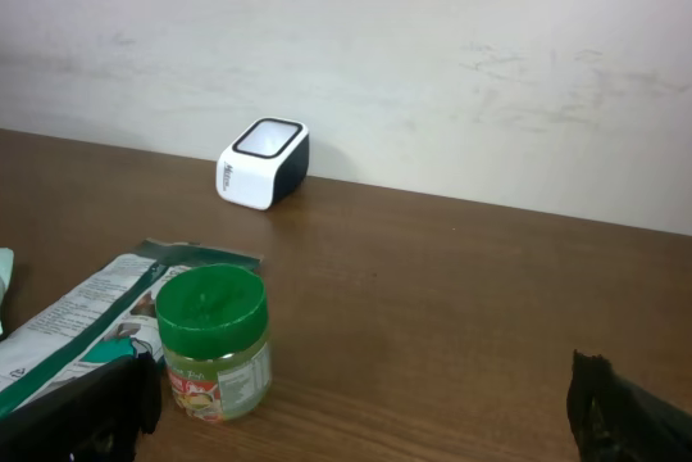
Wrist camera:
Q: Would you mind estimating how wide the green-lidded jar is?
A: The real-world width of the green-lidded jar is close to 6.1 cm.
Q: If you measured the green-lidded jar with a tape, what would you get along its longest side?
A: The object referred to as the green-lidded jar is roughly 9.9 cm long.
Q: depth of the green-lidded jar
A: The green-lidded jar has a depth from the camera of 25.1 cm.
